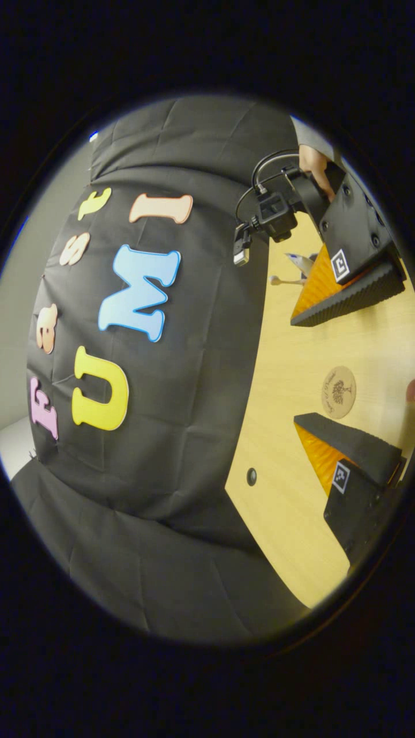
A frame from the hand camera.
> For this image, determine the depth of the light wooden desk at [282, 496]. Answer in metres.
roughly 0.350 m
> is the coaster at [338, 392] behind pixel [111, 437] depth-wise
no
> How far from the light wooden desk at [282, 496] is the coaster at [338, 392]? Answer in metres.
roughly 0.296 m
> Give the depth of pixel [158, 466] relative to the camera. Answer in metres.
roughly 0.751 m
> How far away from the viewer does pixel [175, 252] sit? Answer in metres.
roughly 0.743 m
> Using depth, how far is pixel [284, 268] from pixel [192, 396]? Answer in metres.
roughly 0.693 m
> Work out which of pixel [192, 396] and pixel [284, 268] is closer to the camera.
pixel [284, 268]
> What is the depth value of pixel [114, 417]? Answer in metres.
roughly 0.729 m
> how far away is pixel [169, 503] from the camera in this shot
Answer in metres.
roughly 0.747 m
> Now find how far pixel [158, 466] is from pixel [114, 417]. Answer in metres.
roughly 0.332 m
